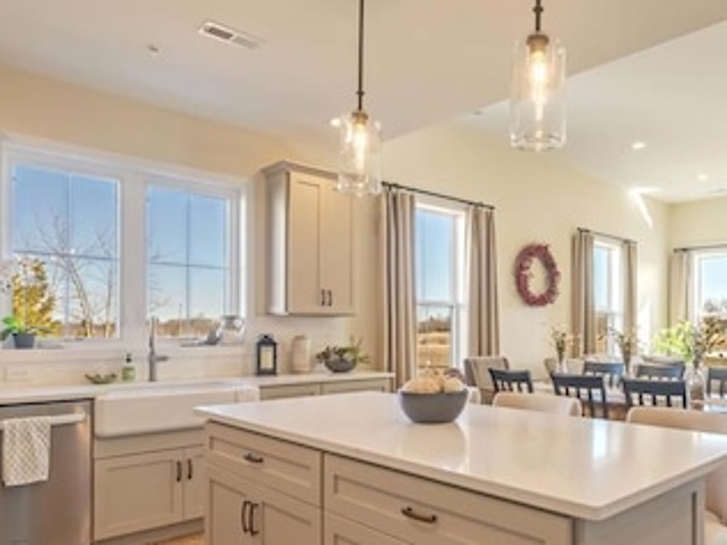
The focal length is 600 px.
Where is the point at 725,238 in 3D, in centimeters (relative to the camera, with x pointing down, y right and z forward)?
(-53, 533, 799)

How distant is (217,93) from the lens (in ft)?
13.6

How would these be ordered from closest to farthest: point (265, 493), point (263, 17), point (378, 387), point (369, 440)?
point (369, 440)
point (265, 493)
point (263, 17)
point (378, 387)

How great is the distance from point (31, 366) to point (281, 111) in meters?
2.19

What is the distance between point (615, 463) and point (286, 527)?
46.1 inches

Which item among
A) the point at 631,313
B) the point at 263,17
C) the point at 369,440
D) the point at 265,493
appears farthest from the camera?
the point at 631,313

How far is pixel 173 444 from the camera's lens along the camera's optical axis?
3.69 meters

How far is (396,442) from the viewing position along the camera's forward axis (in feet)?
5.86

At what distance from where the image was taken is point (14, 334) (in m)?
3.90

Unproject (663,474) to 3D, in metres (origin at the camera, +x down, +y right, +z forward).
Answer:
(0.48, 0.70, 1.25)

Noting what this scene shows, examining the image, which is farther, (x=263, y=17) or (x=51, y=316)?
(x=51, y=316)

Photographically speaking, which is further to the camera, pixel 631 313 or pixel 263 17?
pixel 631 313

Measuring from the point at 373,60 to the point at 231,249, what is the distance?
6.45 ft

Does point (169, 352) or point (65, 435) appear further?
point (169, 352)

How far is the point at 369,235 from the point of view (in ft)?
17.5

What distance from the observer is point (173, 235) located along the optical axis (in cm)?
458

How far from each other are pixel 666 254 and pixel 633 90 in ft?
15.5

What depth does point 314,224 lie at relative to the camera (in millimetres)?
4676

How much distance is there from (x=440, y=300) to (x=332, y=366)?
1585 mm

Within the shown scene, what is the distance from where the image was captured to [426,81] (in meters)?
3.64

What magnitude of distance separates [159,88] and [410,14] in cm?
188

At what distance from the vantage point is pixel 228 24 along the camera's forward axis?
3.23 metres

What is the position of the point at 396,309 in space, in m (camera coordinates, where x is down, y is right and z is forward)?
(0.34, 0.32, 5.22)
